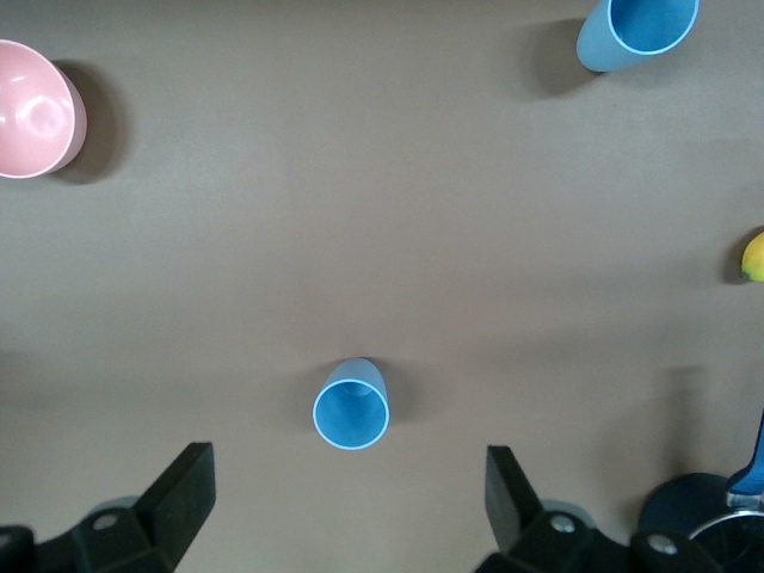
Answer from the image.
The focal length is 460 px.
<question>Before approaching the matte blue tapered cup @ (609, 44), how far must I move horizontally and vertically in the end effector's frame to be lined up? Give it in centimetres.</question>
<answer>Move the gripper 22.2 cm to the right and 25.4 cm up.</answer>
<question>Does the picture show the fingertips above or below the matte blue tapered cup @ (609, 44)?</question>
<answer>The fingertips appear below the matte blue tapered cup @ (609, 44) in the picture.</answer>
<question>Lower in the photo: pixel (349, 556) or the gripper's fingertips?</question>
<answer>Pixel (349, 556) is lower in the photo.</answer>
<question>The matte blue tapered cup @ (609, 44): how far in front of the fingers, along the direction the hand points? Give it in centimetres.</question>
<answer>29.1 cm more.</answer>
